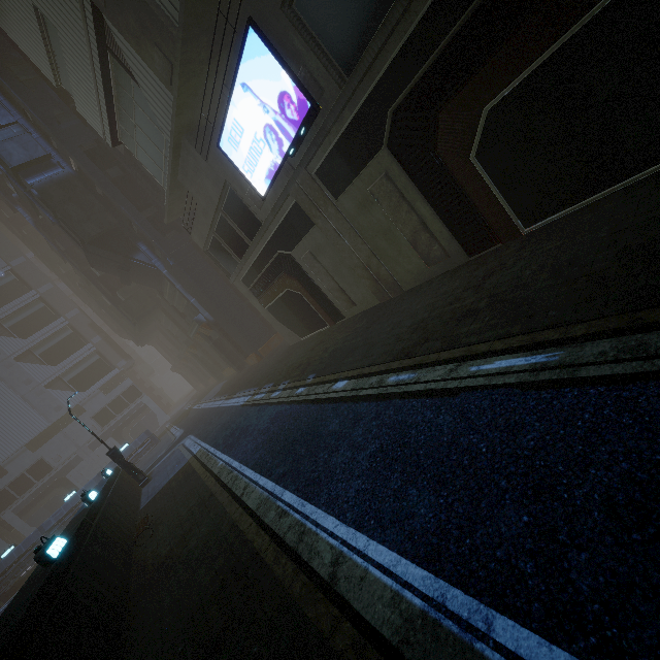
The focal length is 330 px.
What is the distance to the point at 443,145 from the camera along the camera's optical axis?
8.85 metres

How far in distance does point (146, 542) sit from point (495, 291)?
1310 centimetres

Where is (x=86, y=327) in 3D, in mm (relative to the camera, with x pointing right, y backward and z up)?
(-43905, -59406, 464)

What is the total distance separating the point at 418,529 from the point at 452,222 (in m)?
8.89

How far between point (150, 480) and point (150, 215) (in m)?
21.2

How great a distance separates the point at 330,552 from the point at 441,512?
71.4 inches

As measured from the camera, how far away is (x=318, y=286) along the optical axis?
17031mm

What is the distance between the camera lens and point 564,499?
3086 millimetres

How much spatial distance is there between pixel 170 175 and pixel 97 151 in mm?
15820

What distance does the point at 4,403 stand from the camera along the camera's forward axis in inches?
1972

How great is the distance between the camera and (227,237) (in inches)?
786

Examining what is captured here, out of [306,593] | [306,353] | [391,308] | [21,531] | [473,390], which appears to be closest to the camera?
[306,593]

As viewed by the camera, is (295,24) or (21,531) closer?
(295,24)

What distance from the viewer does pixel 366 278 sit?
14125 millimetres

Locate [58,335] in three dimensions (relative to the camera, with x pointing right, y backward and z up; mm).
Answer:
(-45572, -55344, -951)

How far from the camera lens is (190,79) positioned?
13.1 meters

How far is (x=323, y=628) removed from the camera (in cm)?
376

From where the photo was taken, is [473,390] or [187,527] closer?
[473,390]

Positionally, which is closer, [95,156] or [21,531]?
[95,156]

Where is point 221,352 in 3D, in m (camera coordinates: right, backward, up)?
(-11.16, -33.84, -2.27)

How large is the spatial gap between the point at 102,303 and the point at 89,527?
160 feet

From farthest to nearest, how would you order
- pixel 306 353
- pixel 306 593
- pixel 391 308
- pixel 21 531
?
pixel 21 531
pixel 306 353
pixel 391 308
pixel 306 593

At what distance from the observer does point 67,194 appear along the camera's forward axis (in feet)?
91.0
